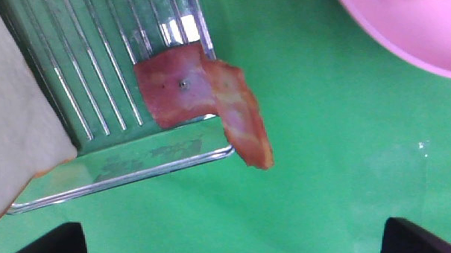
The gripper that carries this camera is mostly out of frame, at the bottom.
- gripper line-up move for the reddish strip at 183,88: left 28 mm / up 30 mm
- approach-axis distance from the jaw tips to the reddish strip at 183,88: 111 mm
